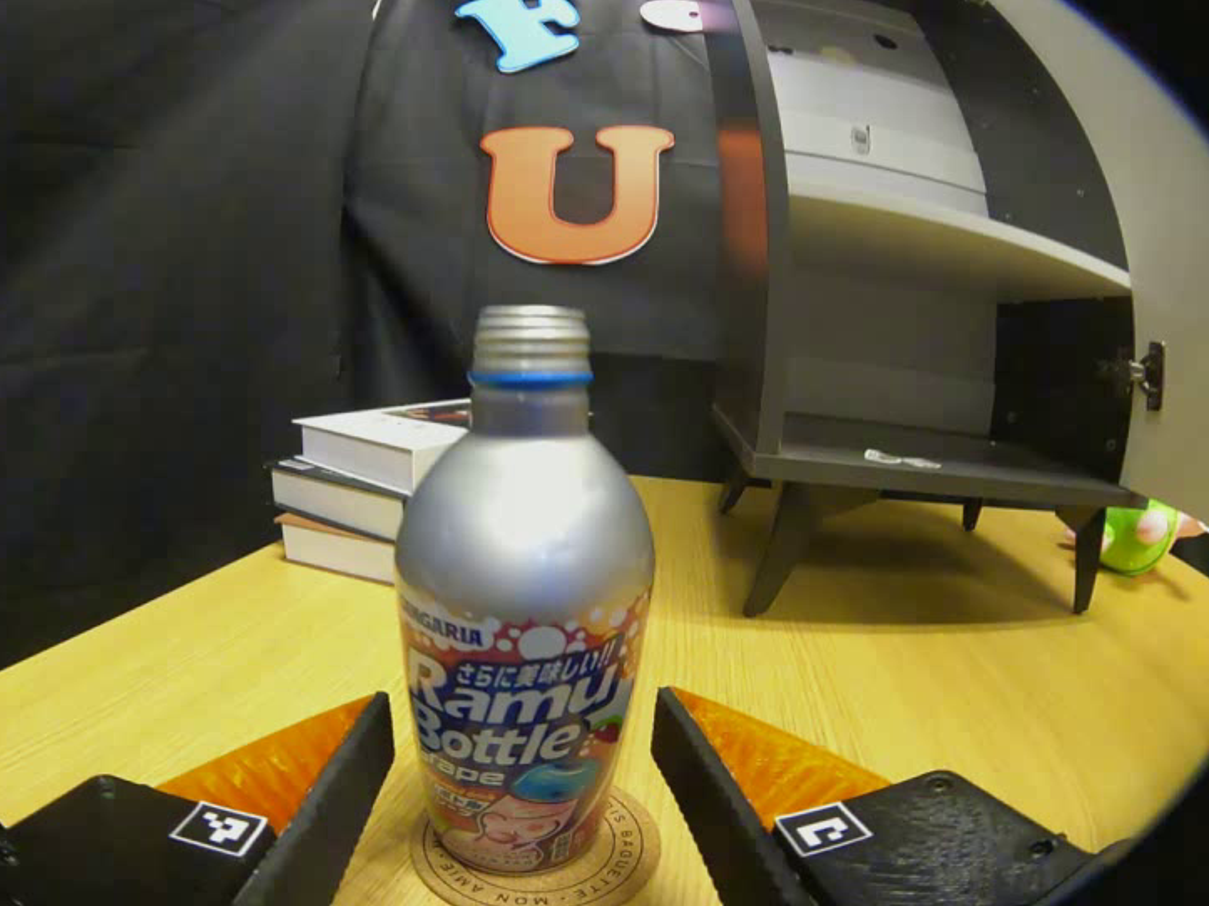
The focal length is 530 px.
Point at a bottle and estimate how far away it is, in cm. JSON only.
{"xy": [522, 550], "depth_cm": 10.2}
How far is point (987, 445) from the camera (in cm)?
39.6
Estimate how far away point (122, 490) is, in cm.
57.2
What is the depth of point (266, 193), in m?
0.615
